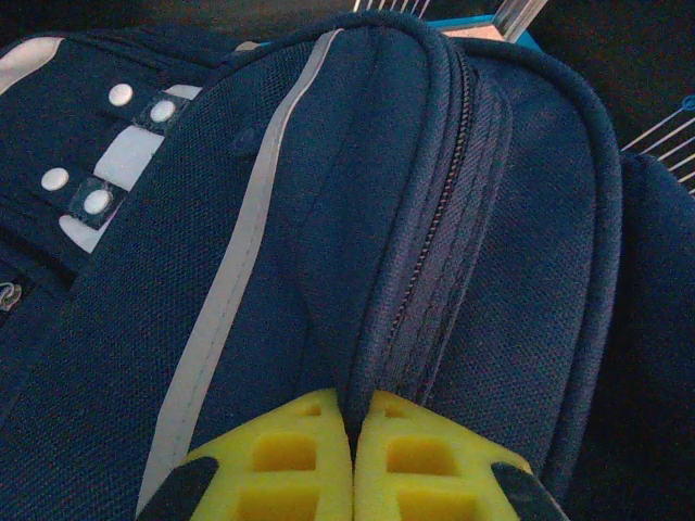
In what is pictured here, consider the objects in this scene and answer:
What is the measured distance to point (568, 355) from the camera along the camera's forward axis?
9.0cm

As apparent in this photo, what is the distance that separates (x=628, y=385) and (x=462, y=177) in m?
0.077

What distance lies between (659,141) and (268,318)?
2.042 feet

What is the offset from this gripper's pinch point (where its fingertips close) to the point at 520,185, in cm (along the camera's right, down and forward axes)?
(4.1, -5.3, 1.1)

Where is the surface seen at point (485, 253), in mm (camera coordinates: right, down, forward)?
(33, -2, 101)

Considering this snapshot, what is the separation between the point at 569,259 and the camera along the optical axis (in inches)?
3.77

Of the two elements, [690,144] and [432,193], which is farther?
[690,144]

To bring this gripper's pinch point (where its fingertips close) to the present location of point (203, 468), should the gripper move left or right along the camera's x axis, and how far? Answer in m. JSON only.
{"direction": "left", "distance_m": 0.022}

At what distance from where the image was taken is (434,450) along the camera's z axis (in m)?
0.070

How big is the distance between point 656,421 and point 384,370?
81 mm

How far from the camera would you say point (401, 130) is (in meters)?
0.090

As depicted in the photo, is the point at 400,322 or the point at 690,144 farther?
the point at 690,144

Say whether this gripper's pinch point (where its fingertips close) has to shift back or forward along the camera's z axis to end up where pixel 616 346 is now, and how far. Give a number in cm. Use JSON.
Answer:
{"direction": "forward", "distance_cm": 2.3}

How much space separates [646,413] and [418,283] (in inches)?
3.11

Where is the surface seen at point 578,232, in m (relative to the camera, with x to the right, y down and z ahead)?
(0.054, -0.006, 0.097)

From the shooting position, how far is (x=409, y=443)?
2.76 inches

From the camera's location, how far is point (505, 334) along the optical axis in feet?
0.310

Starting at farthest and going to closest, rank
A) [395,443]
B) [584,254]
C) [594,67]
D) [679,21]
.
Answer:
1. [594,67]
2. [679,21]
3. [584,254]
4. [395,443]

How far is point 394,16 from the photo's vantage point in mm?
102

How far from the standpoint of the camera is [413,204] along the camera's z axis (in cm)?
8.2

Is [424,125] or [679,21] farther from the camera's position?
[679,21]

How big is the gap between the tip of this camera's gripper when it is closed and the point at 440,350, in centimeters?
2.4

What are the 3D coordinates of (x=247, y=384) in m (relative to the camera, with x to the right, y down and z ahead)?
(-0.027, 0.034, 0.114)

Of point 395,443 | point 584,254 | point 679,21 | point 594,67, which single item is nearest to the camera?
point 395,443

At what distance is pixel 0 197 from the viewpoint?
24.7 centimetres
